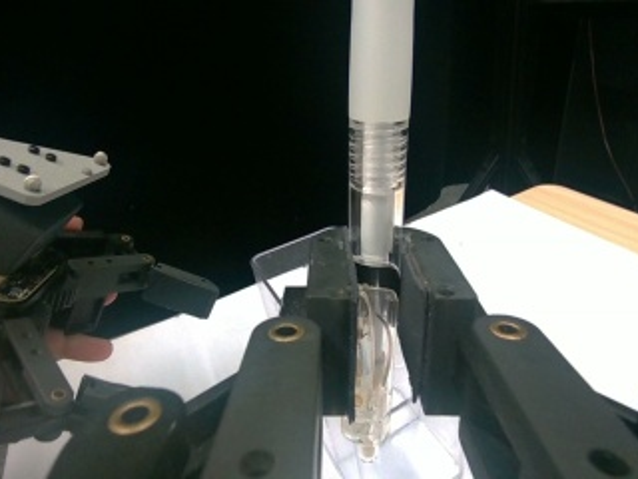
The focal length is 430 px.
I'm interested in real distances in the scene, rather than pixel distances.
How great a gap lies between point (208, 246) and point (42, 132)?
418mm

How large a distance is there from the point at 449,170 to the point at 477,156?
0.377 ft

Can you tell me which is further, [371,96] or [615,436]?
[371,96]

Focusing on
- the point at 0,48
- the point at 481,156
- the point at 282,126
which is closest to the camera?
the point at 0,48

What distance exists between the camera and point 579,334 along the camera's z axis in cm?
30.3

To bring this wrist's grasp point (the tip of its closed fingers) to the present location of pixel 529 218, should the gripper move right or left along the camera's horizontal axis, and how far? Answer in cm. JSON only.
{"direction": "right", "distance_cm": 20.7}

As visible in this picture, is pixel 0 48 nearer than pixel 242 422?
No

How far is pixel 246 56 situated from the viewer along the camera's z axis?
3.102 ft

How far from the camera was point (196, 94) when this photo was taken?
93.4 centimetres

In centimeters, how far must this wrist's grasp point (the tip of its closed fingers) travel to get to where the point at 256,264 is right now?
15.7

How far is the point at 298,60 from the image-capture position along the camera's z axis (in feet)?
3.281

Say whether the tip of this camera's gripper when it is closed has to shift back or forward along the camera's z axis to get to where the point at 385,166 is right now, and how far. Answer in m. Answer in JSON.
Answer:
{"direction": "back", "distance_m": 0.018}

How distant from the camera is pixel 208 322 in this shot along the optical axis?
0.385 meters

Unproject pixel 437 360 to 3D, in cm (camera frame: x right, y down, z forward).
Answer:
(2.1, 2.2, 7.7)

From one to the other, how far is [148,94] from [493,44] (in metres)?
0.921

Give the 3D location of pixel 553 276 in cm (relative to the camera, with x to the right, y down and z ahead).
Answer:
(20.0, 3.1, 36.1)

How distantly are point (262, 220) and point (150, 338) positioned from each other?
760 mm

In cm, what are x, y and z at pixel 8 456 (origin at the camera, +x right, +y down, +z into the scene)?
(-21.0, 14.7, 30.0)

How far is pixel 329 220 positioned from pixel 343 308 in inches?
45.23

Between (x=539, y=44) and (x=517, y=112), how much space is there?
18.7 centimetres

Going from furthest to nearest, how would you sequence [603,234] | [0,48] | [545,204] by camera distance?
[0,48], [545,204], [603,234]

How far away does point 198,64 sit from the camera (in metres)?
0.911

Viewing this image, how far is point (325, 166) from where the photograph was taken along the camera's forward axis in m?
1.148

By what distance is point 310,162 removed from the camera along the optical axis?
112.2 cm

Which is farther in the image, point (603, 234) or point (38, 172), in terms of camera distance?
point (603, 234)

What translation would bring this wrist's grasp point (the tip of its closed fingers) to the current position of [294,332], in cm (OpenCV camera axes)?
(-1.7, 0.9, -3.9)

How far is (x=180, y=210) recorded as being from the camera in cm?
102.3
